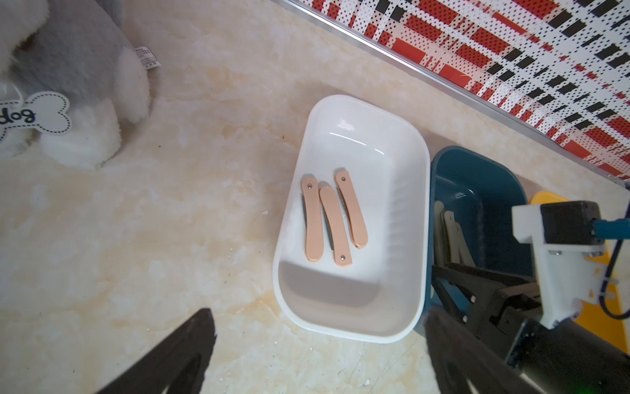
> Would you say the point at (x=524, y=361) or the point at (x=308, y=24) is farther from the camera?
The point at (x=308, y=24).
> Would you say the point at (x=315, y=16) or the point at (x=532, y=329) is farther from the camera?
The point at (x=315, y=16).
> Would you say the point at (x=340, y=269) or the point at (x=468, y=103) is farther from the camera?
The point at (x=468, y=103).
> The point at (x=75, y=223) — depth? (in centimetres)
21.9cm.
